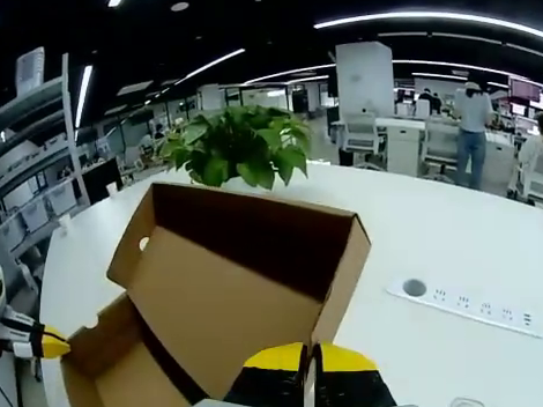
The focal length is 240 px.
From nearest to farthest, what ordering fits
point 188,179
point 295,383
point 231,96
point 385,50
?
point 295,383 → point 188,179 → point 385,50 → point 231,96

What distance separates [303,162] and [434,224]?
34.7 cm

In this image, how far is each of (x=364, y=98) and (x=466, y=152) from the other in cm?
349.8

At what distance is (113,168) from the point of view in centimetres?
223.5

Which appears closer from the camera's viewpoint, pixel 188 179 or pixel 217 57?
pixel 188 179

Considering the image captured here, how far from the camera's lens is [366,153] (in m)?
3.014

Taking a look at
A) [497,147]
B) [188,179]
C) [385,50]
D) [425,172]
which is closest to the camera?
[188,179]

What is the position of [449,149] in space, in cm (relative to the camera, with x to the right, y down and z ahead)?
(211.8, -72.9, 234.7)

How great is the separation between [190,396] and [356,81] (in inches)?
233.63

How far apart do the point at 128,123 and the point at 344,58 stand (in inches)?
217.92

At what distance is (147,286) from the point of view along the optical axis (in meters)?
0.262

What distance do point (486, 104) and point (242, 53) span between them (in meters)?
5.045

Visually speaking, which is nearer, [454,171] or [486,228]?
[486,228]

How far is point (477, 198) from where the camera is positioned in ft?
1.877

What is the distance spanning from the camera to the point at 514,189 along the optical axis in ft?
5.450

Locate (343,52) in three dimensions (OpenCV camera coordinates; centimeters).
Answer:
(150.2, -358.9, 475.7)

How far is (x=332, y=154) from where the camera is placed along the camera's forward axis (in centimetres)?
423.7

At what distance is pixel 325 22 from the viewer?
339.9 centimetres

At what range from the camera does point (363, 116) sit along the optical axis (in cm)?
296.7

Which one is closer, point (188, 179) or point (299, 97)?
point (188, 179)

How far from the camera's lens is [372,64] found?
4.594m

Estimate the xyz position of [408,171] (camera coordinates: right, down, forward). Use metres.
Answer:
(1.675, -0.435, 2.681)

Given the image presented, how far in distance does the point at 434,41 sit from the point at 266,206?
6168 millimetres
